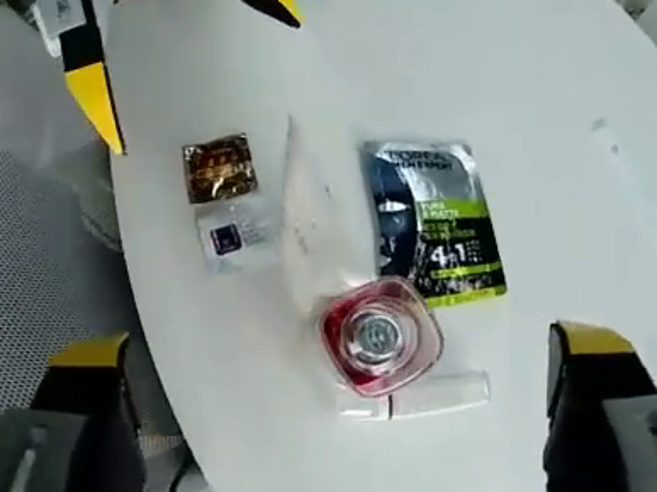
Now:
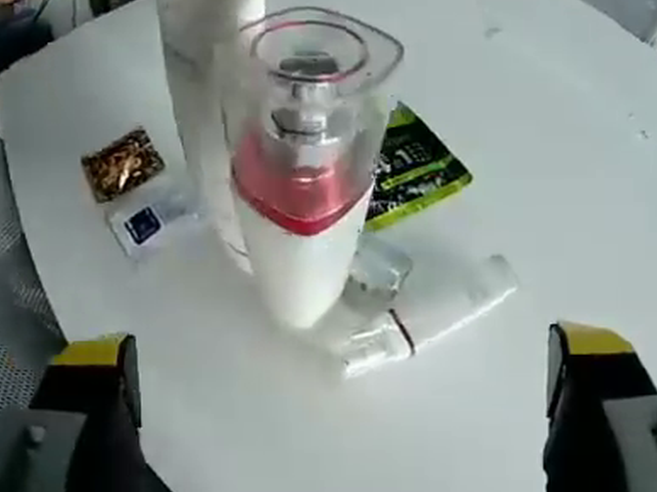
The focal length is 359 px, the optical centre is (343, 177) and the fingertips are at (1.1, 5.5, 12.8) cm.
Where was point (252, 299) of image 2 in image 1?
[298, 337]
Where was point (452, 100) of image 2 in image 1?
[528, 194]
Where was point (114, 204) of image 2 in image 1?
[205, 208]
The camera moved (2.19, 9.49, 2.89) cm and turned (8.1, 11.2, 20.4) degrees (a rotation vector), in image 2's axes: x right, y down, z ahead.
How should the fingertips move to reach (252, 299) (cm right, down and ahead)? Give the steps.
Match in image 1: (298, 337)
Lens distortion: too large to triangulate
Depth by eye ≈ 19.9 cm
Right of the camera ≈ -5.4 cm
Down from the camera ≈ 7.2 cm
Offset = (right, down, depth) - fingertips = (-5.4, 7.2, 19.9) - (1.1, 5.5, 12.8) = (-6.5, 1.7, 7.1) cm
Would closing now pinch that exact spot? no
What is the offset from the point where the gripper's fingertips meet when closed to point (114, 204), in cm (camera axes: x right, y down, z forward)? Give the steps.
Match in image 1: (205, 208)
Lens distortion: large, but it has little effect on this depth
With the camera's turn undone = (205, 208) rotated by (-8.1, -11.2, -20.4) degrees = (144, 332)
Parallax in y = 332 - 204 = 128 px
Pixels from centre = 332 - 177 = 155 px
Depth = (focal length × move down - pixels from centre × move ahead) / parallax = (359 × 9.49 - 155 × 2.89) / 128 = (3406.91 - 447.95) / 128 = 2958.96 / 128 = 23.1 cm
Right of the camera ≈ -17.3 cm
Down from the camera ≈ 2.0 cm
Offset = (right, down, depth) - fingertips = (-17.3, 2.0, 23.1) - (1.1, 5.5, 12.8) = (-18.4, -3.5, 10.3) cm
Would closing now pinch that exact spot? no
